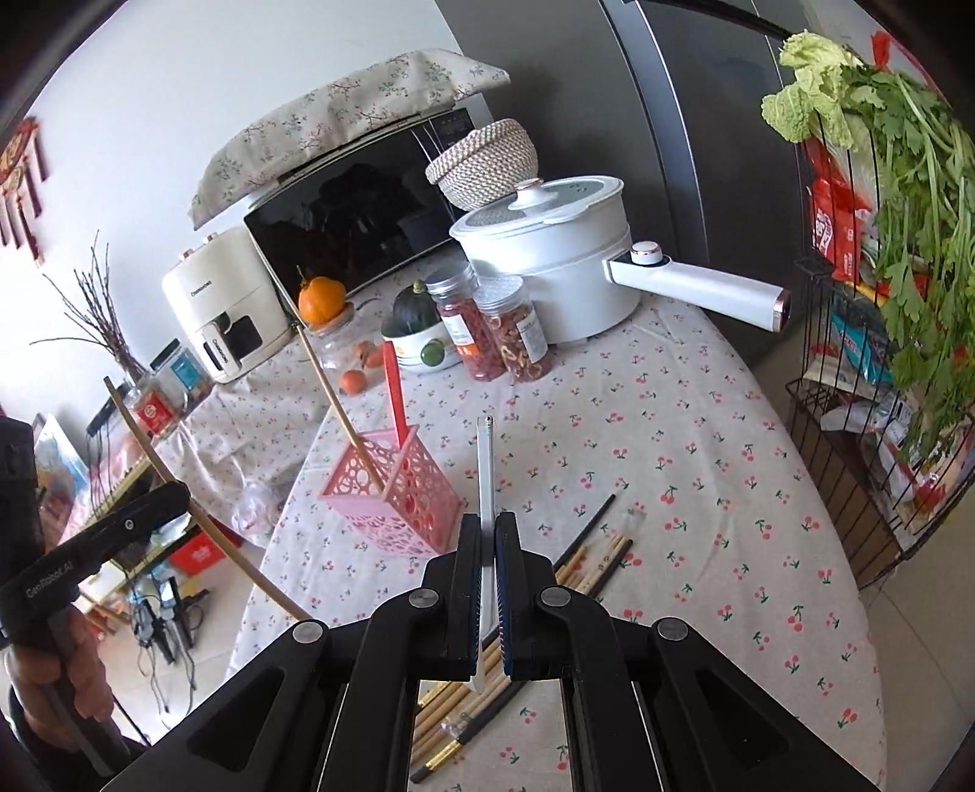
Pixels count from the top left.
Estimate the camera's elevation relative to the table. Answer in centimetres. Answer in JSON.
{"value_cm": 26.8}
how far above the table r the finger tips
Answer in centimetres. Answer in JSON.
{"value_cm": 16.0}
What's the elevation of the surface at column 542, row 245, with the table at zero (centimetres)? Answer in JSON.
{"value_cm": 14.8}
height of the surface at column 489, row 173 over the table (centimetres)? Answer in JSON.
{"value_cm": 23.4}
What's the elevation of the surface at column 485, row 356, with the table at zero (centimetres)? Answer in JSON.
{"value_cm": 3.7}
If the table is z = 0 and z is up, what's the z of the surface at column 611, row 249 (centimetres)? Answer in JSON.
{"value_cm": 11.6}
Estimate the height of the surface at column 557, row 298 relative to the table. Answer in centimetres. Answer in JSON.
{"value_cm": 8.0}
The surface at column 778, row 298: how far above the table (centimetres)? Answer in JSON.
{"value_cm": 10.3}
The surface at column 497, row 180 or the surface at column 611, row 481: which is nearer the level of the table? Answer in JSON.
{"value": "surface at column 611, row 481"}
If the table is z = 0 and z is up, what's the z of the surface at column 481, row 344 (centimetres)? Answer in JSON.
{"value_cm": 5.4}
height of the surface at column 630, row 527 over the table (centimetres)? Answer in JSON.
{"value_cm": 0.0}
